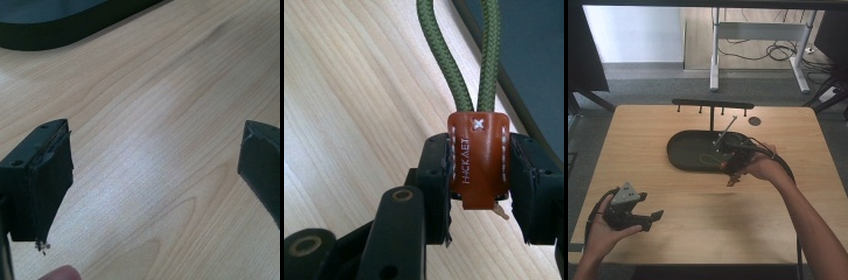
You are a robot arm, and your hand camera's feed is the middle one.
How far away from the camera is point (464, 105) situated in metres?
0.09

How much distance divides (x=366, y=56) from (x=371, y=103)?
4.2cm

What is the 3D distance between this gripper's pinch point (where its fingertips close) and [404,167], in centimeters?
12.1

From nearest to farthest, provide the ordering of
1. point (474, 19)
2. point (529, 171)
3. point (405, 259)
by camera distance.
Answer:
point (405, 259) → point (529, 171) → point (474, 19)

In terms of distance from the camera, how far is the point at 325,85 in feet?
0.76

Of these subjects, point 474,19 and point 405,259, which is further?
point 474,19

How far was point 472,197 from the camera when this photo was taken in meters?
0.08

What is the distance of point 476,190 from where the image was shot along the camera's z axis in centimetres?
8.2

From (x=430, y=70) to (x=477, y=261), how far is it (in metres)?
0.17

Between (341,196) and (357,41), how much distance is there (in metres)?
0.14

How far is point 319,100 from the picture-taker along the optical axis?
0.762 ft

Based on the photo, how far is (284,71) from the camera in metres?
0.24

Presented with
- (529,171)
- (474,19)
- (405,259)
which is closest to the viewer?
(405,259)

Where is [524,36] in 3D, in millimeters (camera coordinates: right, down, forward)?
(92, -94, 219)

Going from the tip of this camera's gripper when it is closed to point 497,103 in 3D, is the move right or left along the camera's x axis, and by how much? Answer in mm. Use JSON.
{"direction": "right", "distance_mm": 41}

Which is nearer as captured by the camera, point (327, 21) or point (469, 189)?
point (469, 189)

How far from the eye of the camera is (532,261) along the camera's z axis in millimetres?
211

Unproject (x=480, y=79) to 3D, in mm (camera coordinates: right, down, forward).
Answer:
(20, -21, 85)

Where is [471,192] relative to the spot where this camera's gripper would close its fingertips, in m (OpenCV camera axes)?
(-0.008, 0.011, -0.028)

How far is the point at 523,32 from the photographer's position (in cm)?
22.0

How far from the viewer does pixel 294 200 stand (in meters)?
0.23

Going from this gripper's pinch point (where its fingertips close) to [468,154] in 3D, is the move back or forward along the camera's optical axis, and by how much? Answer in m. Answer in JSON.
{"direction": "back", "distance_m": 0.029}

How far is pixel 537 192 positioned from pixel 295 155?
0.712ft

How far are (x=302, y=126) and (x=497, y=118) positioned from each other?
198 millimetres

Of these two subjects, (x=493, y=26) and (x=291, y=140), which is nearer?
(x=493, y=26)

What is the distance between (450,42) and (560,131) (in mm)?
126

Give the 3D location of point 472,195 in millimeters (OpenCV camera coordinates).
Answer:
(16, 18, 83)
